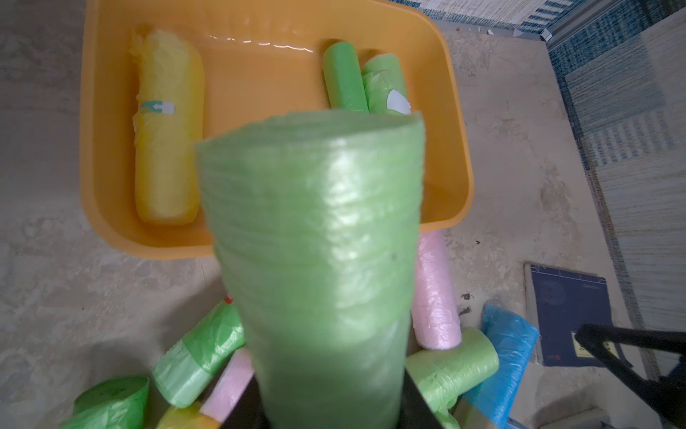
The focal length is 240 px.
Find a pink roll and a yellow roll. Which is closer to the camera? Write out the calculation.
Pink roll: at (434, 307), depth ~ 26.2 cm
Yellow roll: at (168, 119), depth ~ 19.8 cm
Compare the depths: 19.8 < 26.2
Closer to the camera: yellow roll
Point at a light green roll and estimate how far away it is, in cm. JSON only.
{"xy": [446, 373], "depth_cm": 24.7}
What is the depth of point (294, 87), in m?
0.278
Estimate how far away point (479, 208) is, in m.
0.358
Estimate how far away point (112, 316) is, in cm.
20.5
